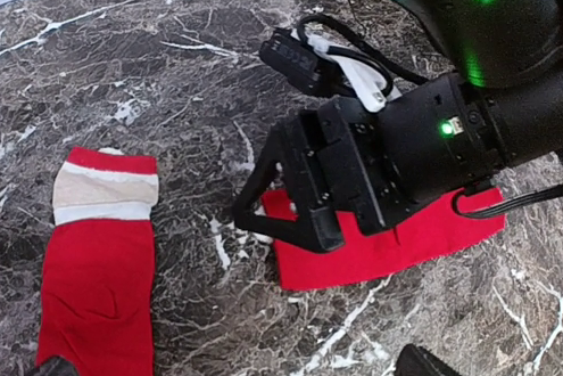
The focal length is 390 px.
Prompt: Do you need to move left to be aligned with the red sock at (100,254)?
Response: Yes.

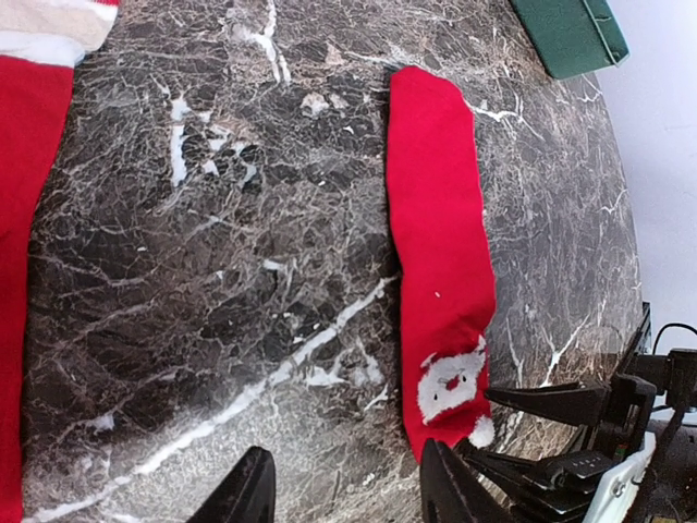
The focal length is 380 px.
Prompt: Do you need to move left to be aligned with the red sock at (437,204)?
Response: No.

